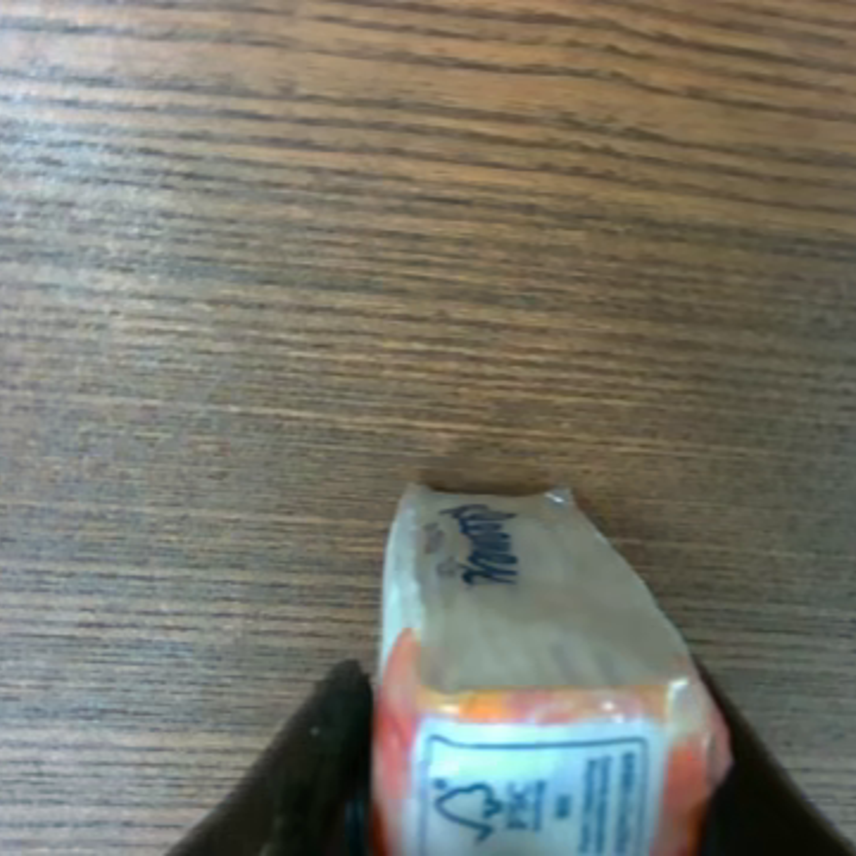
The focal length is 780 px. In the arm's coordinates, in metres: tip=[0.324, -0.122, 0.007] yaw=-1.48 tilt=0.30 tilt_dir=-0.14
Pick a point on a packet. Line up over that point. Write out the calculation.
Packet: at (548, 733)
Going straight down, the gripper lands at: (520, 634)
Gap right in the image ≈ -0.001 m
Gap up in the image ≈ 0.013 m (measured parallel to the ground, though from here the point appears below the landing spot)
Image right, in the arm's axes = (cos(yaw), sin(yaw)) = (cos(-1.48), sin(-1.48)) = (0.091, -0.996)
Image up, in the arm's axes = (-sin(yaw), cos(yaw)) = (0.996, 0.091)
Move = gap right · image right + gap up · image up = -0.001 · (0.091, -0.996) + 0.013 · (0.996, 0.091) = (0.013, 0.002) m
Goal = tip + move = (0.324, -0.122) + (0.013, 0.002) = (0.337, -0.120) m
Distance to move = √(0.013² + 0.002²) = 0.013 m
Lined up before the move (within 0.02 m)? 0.013 < 0.02, so yes
